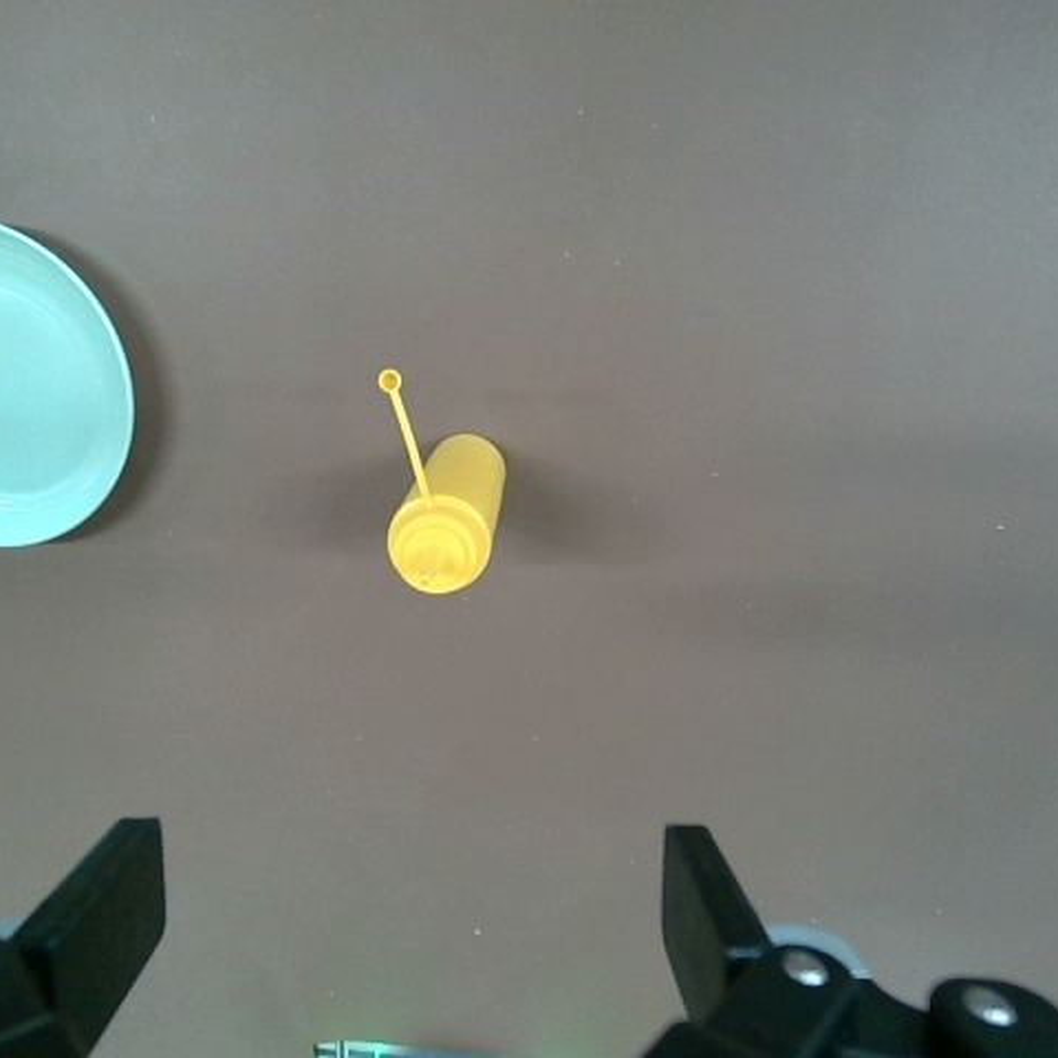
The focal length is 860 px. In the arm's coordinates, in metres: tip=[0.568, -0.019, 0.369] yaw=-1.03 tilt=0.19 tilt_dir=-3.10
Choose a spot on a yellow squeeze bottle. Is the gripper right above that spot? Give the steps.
Yellow squeeze bottle: pixel (444, 523)
Where the gripper would land: (498, 501)
Error right in the picture ≈ -0.021 m
Error up in the picture ≈ 0.002 m
Picture right, in the arm's axes = (cos(yaw), sin(yaw)) = (cos(-1.03), sin(-1.03)) = (0.515, -0.857)
Picture up, in the arm's axes = (-sin(yaw), cos(yaw)) = (0.857, 0.515)
Move = error right × picture right + error up × picture up = -0.021 × (0.515, -0.857) + 0.002 × (0.857, 0.515) = (-0.009, 0.019) m
Goal = tip + move = (0.568, -0.019) + (-0.009, 0.019) = (0.559, 0.000) m
Length of the move = √((-0.009)² + 0.019²) = 0.021 m
Lined up (within 0.02 m)? 0.021 ≥ 0.02, so no
